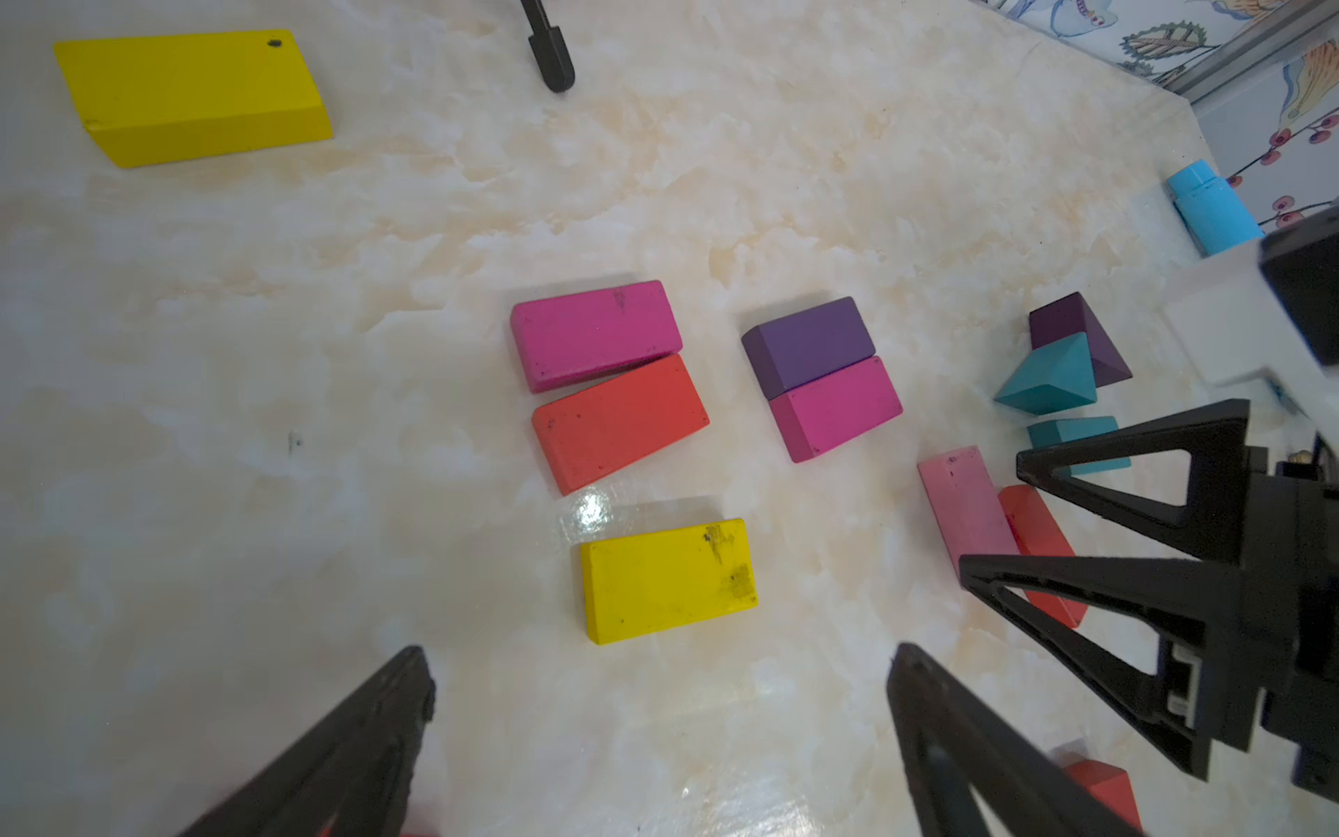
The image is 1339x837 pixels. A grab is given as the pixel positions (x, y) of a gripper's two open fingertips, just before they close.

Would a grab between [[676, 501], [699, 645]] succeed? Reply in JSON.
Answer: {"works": true}

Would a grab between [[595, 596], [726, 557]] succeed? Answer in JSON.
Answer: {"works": false, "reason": "too_narrow"}

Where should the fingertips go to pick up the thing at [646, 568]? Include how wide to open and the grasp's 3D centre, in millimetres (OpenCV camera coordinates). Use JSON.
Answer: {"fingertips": [[655, 498], [676, 658]], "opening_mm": 52, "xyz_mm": [1, 57, 171]}

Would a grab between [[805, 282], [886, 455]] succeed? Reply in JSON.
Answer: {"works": true}

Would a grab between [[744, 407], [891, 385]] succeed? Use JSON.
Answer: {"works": true}

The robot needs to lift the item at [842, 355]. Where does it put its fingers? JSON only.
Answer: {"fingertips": [[801, 292], [803, 484]]}

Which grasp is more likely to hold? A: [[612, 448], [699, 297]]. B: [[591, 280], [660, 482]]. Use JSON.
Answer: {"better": "B", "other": "finger_hits_object"}

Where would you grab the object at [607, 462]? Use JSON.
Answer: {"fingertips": [[495, 414], [700, 362]]}

